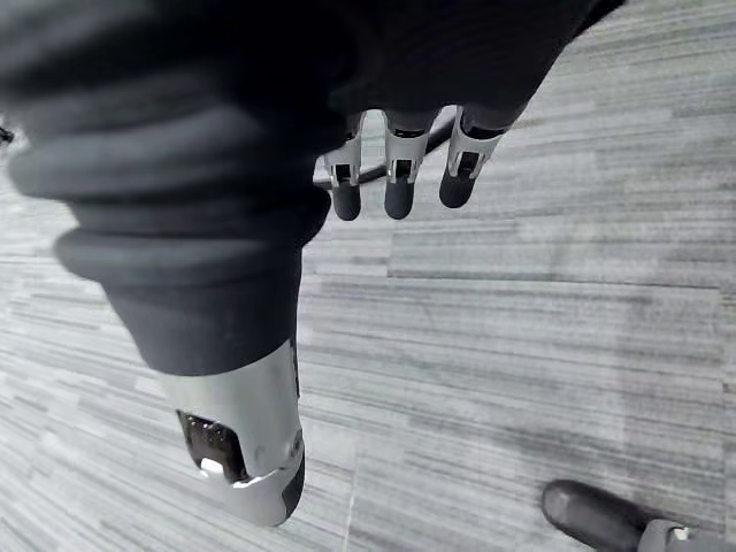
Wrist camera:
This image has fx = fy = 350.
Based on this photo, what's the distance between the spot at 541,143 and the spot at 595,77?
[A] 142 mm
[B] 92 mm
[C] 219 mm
[A]
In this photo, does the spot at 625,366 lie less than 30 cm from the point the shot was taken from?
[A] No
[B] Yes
[A]
